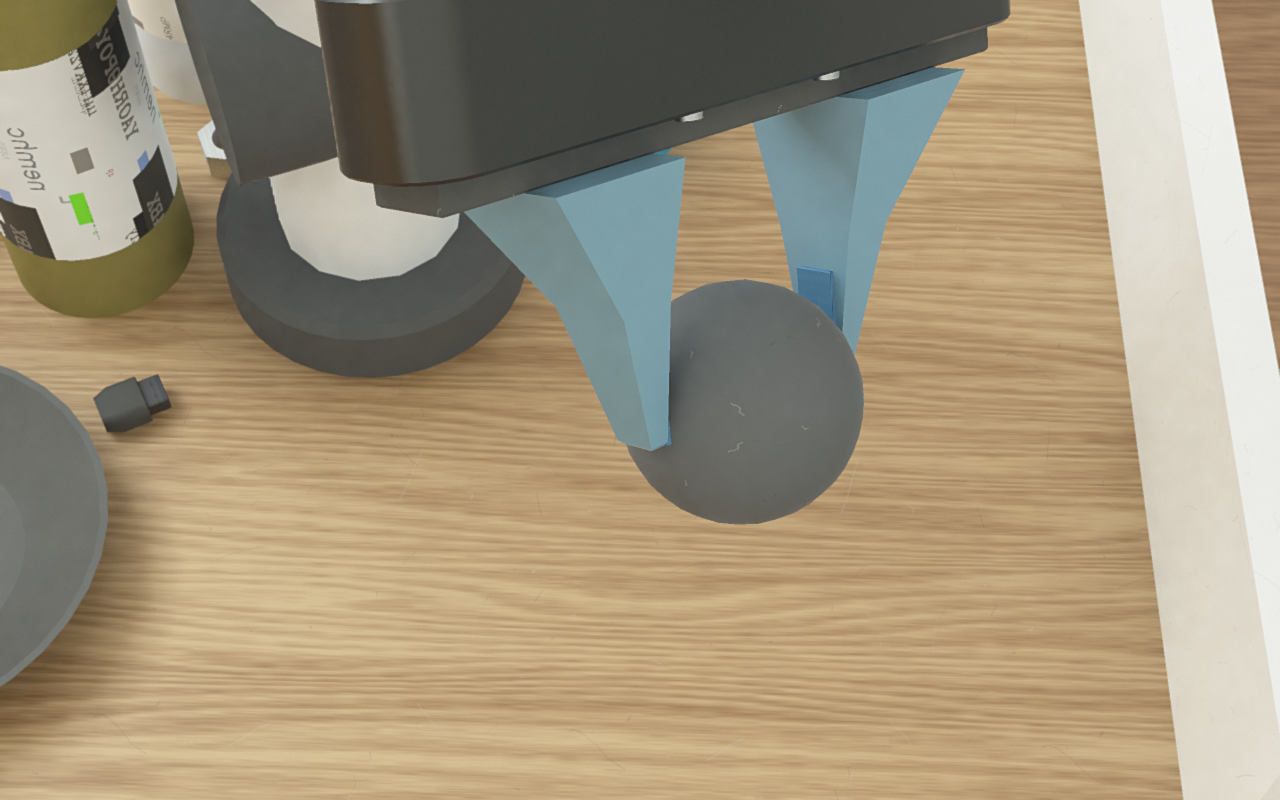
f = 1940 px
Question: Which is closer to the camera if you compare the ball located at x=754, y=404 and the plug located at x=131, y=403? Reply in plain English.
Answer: The ball is closer.

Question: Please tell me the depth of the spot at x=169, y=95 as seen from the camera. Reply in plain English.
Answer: 876 millimetres from the camera.

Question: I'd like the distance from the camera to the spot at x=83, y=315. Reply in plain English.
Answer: 808 millimetres or so.

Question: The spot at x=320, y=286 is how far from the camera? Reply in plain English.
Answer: The spot at x=320, y=286 sits about 777 millimetres away.

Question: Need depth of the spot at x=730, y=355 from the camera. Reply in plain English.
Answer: Somewhere near 329 millimetres.

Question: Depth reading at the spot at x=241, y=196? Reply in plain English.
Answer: Somewhere near 801 millimetres.

